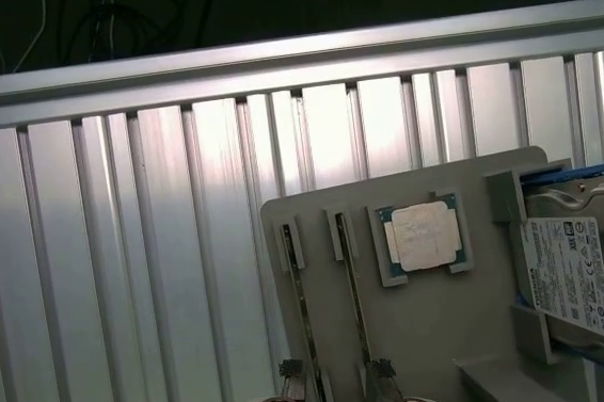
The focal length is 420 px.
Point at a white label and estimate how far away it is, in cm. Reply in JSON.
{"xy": [562, 251], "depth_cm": 23.2}
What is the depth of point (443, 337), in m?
0.297
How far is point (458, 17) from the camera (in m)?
0.299
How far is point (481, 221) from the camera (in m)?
0.295
